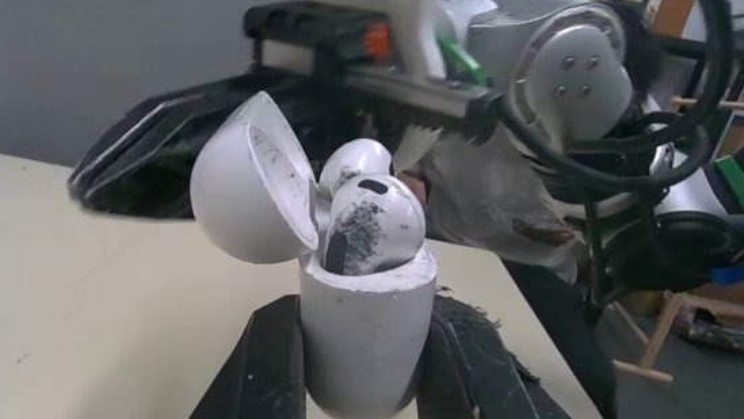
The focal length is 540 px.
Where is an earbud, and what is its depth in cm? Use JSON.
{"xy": [374, 236], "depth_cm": 7.4}
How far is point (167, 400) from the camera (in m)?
0.290
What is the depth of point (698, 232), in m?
0.272
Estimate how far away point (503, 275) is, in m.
0.603
